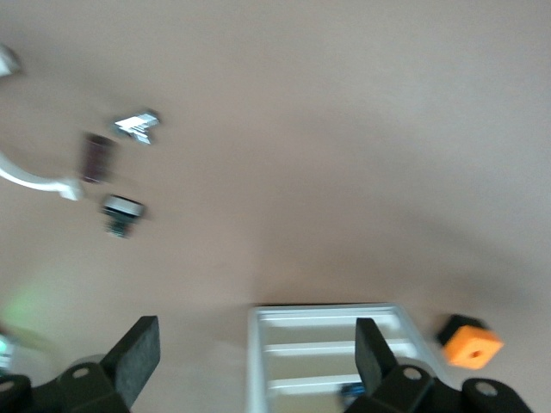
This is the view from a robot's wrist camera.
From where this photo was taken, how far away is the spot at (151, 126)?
0.450 m.
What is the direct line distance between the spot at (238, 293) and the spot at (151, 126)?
0.322 m.
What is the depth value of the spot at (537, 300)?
0.687 m.
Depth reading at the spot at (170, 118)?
0.448 m.
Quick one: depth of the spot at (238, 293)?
0.604 m.
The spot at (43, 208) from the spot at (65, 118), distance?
0.149 m.
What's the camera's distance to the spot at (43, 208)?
0.494 m.
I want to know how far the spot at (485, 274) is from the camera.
0.639 m.
